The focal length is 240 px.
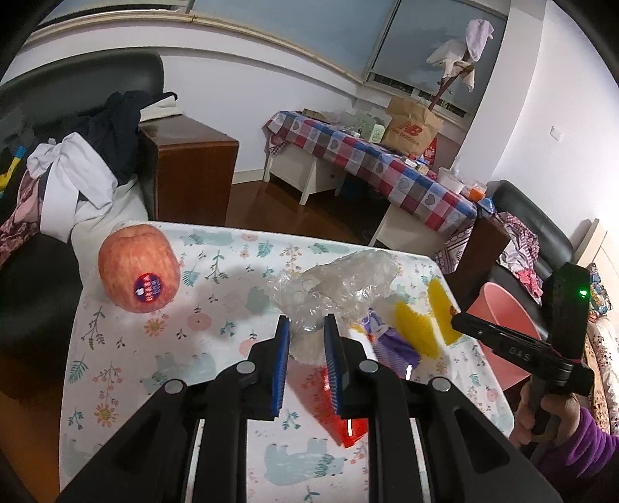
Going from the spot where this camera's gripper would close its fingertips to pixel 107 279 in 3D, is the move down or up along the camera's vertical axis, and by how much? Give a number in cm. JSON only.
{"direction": "up", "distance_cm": 2.2}

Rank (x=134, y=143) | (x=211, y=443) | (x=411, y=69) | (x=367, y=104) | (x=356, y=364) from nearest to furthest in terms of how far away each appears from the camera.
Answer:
(x=211, y=443) < (x=356, y=364) < (x=134, y=143) < (x=411, y=69) < (x=367, y=104)

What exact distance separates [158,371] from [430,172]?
1.39 meters

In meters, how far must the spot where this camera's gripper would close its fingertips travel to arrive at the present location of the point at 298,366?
0.10

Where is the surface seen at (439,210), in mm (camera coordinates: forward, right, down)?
(976, 616, -246)

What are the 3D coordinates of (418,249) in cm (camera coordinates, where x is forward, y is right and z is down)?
(116.6, 58.5, -7.0)

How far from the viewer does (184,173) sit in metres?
0.39

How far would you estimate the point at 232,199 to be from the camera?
4.298ft

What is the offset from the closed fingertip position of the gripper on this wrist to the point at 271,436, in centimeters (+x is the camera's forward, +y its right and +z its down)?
(1.7, -2.8, 10.0)

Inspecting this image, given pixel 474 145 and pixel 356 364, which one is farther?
pixel 474 145

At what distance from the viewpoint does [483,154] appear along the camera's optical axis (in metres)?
1.14

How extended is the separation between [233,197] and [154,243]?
127.1 centimetres

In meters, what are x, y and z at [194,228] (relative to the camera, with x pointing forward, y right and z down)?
(0.270, -0.142, -0.043)

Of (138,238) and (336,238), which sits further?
(336,238)

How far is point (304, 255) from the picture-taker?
0.31 m

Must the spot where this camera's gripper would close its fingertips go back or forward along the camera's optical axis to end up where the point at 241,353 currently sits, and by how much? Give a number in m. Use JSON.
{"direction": "forward", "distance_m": 0.065}

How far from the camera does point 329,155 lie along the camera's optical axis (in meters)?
1.23

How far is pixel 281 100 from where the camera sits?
125.6cm

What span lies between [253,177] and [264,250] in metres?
1.43

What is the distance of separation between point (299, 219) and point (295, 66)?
3.215 ft

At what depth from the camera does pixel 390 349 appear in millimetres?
229

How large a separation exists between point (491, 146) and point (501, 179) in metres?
0.26

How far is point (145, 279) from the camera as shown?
15.5 centimetres

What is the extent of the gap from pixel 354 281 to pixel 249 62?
1.35m

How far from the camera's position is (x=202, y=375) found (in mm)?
167

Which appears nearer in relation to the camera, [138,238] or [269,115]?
[138,238]

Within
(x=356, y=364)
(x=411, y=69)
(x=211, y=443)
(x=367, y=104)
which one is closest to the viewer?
(x=211, y=443)
